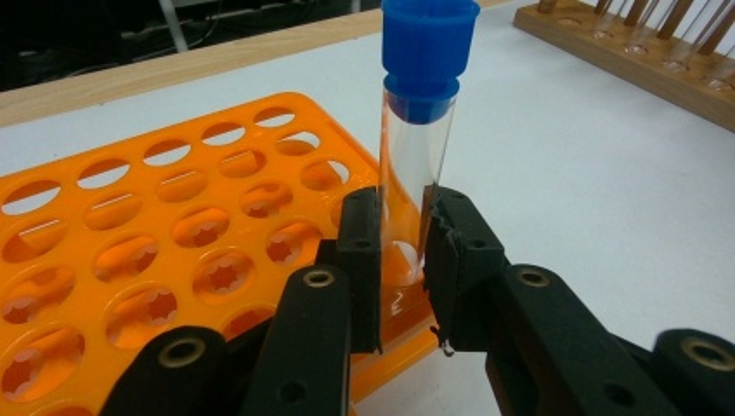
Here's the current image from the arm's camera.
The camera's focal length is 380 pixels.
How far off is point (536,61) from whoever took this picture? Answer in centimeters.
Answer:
About 30.1 cm from the camera.
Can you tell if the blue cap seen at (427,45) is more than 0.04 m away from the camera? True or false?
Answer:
True
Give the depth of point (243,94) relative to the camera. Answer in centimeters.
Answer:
Looks like 26.2 cm.
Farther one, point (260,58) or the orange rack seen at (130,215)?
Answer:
Point (260,58), I'd say.
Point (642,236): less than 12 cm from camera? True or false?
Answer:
False
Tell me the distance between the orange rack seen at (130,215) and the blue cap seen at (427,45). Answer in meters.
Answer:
That's roughly 0.116 m.
